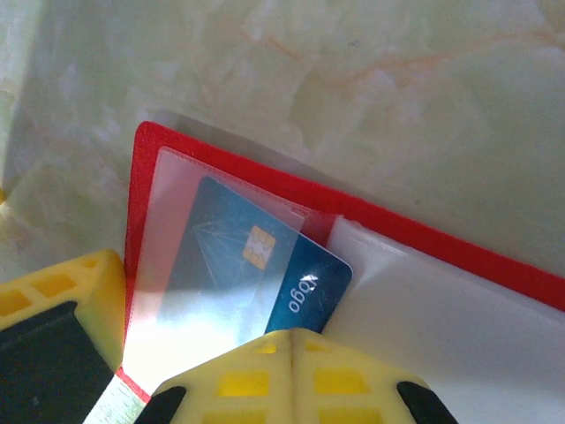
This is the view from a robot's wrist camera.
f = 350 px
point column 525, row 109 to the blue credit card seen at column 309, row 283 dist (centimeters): 7
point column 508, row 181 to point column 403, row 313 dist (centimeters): 4
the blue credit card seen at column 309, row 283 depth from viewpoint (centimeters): 10
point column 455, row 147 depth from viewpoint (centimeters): 8
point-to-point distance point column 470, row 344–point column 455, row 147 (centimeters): 5
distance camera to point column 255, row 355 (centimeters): 8
